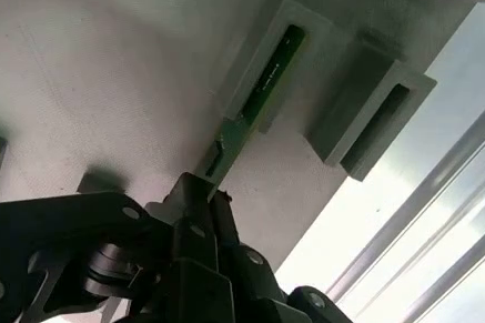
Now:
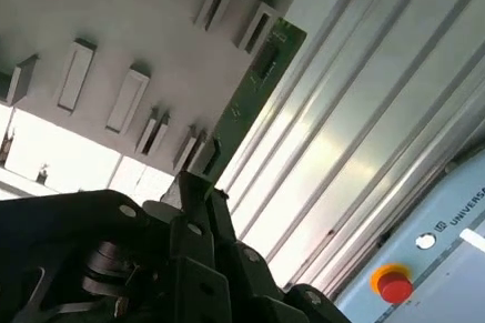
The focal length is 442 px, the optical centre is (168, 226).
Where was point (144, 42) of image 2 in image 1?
[107, 133]
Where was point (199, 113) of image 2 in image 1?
hidden
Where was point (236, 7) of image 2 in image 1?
[317, 60]
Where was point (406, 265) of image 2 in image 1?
out of view
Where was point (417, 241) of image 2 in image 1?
out of view
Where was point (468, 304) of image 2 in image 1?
out of view
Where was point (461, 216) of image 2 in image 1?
out of view
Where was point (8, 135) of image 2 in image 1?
out of view
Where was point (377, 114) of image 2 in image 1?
out of view
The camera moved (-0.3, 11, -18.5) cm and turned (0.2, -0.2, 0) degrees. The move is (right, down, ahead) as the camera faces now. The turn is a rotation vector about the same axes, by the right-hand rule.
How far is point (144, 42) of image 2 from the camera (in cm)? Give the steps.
Same point in image 1: (107, 133)
Lens distortion: small
Corrected for the turn = (107, 133) rotated by (-0.2, 0.2, 0) degrees = (109, 135)
Shift in y = 135 - 42 = 93 px
Pixels from centre = 135 - 226 = -91 px
Depth = (focal length * move down - pixels from centre * move ahead) / shift = (442 * 11 - (-91) * (-18.5)) / 93 = (4862 - 1683.5) / 93 = 3178.5 / 93 = 34.2 cm
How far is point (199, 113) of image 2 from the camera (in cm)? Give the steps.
Same point in image 1: hidden, so can't triangulate
Estimated depth ≈ 36.9 cm
